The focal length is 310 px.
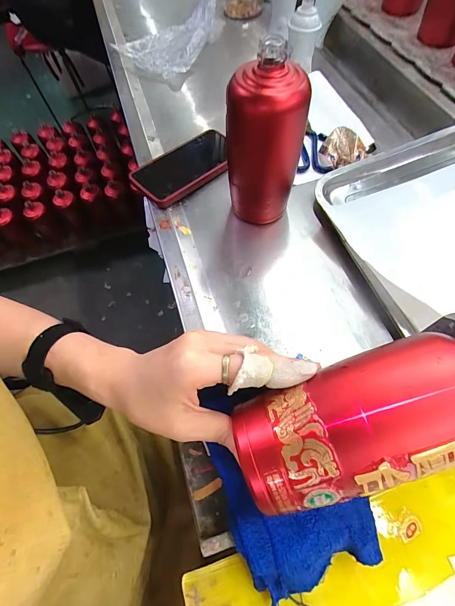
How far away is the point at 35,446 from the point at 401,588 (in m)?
0.29

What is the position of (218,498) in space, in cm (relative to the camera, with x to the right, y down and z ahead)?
(-0.8, 16.5, 26.4)

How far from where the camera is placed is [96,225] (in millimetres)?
1175

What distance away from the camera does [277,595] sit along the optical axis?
23.2 centimetres

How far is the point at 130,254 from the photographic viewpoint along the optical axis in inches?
49.34

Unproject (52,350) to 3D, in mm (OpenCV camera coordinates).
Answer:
(-155, 42, 276)

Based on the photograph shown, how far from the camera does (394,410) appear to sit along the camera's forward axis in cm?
19.8

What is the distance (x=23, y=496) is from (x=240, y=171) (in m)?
0.36

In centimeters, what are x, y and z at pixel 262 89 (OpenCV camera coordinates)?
(3.2, -19.4, 28.4)

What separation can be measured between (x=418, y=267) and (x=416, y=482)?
12.13 inches

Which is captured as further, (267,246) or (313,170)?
(313,170)

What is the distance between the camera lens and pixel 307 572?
0.735 feet

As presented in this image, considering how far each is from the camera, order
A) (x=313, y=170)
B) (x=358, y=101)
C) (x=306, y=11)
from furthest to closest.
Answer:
1. (x=358, y=101)
2. (x=306, y=11)
3. (x=313, y=170)

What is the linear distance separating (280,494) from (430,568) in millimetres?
157

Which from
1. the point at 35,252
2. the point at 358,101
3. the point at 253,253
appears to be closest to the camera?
the point at 253,253

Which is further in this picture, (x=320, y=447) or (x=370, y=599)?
(x=370, y=599)

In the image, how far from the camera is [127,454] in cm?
35.6

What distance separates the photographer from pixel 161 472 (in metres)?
0.39

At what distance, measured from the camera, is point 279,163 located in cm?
34.8

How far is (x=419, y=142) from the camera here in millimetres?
441

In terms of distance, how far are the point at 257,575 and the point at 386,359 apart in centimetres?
18.4

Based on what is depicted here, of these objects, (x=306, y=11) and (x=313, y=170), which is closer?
(x=313, y=170)

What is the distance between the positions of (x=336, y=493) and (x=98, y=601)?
238 millimetres
